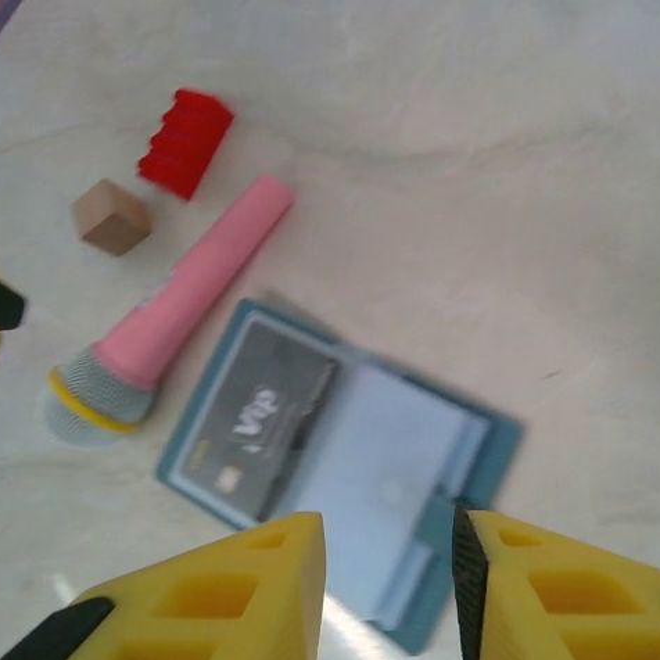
If x runs from the photo's left edge rightward, is the small wooden cube @ column 110, row 215's x minus the grey credit card @ column 248, row 437's x negative? yes
Which vertical rule-of-thirds line is the small wooden cube @ column 110, row 215 farther from: left or right? right
Turn the image a quarter turn anticlockwise: which of the grey credit card @ column 248, row 437 or the small wooden cube @ column 110, row 215 is then nearer the left-hand edge? the small wooden cube
Pulling a blind down over this picture from the top, which disappears first: the grey credit card @ column 248, row 437 or the small wooden cube @ column 110, row 215? the small wooden cube
